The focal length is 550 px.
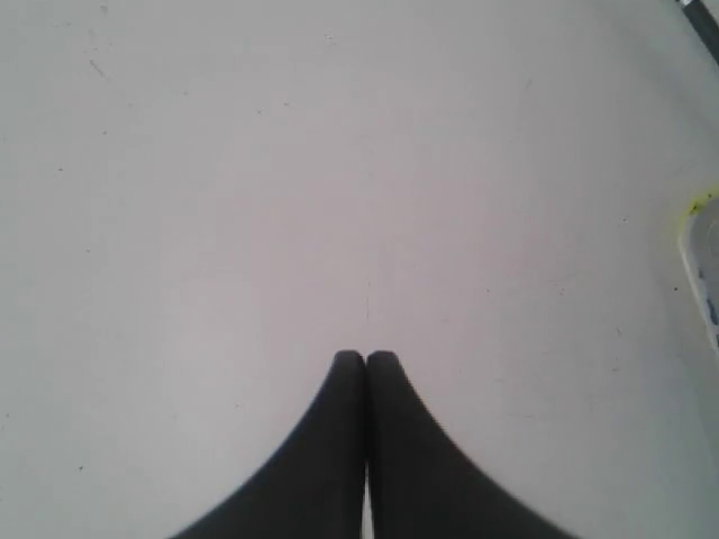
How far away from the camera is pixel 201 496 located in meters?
0.292

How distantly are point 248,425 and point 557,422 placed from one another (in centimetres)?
16.2

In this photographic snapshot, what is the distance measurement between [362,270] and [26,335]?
193 millimetres

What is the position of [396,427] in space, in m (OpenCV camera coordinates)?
(0.006, 0.028, 0.085)

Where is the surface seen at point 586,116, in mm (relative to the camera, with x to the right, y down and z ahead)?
(132, -74, 321)

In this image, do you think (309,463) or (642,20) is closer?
(309,463)

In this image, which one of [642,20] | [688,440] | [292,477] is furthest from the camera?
[642,20]

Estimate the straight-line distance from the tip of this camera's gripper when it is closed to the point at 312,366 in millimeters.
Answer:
188

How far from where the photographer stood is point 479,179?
31.8cm

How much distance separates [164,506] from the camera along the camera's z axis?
11.50 inches

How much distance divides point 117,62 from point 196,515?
0.884ft

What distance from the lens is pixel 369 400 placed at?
95 millimetres

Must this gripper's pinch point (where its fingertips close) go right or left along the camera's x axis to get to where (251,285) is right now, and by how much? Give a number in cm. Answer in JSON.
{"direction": "left", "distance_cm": 6.2}

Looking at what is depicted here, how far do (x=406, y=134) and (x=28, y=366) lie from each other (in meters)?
0.250

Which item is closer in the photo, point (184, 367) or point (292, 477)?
point (292, 477)

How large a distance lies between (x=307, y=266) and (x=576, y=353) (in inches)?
6.02

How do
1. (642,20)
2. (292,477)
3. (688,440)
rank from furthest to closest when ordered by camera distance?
1. (642,20)
2. (688,440)
3. (292,477)

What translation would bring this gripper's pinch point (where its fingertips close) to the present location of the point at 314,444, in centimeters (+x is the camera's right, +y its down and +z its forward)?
(-0.8, -0.3, -3.9)

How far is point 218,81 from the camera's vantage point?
341 millimetres

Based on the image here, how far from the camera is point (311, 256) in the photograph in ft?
1.033

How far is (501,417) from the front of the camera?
0.291 meters

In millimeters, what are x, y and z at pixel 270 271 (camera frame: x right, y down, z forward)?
(-50, 15, 314)

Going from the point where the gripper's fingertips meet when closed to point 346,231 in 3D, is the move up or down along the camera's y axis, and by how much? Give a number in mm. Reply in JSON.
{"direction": "up", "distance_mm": 39}

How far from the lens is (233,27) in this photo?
0.349 meters

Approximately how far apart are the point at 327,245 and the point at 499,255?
97 mm

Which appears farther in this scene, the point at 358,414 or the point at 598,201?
the point at 598,201

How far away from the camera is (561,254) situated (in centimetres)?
30.6
